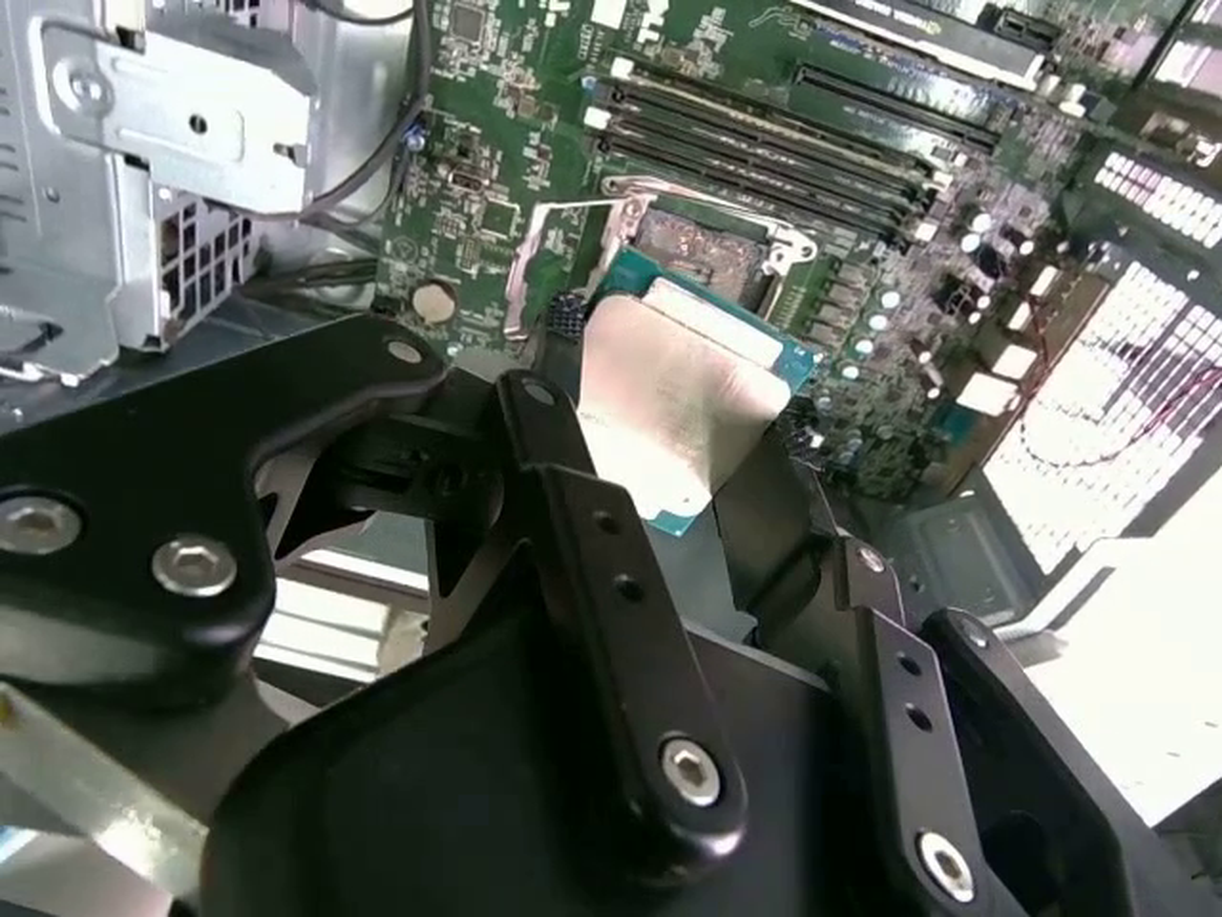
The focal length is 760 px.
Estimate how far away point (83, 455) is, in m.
0.067
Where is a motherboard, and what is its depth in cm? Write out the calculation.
Pixel: (850, 167)
Edge pixels: (433, 54), (1045, 259)
Span in the image = sqrt((1045 - 433)^2 + (259 - 54)^2) = 645 px
True span: about 28.2 cm
Depth = focal length * true span / span in the image = 760 * 28.2 / 645 = 33.2 cm
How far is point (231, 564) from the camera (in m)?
0.065
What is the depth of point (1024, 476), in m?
0.335
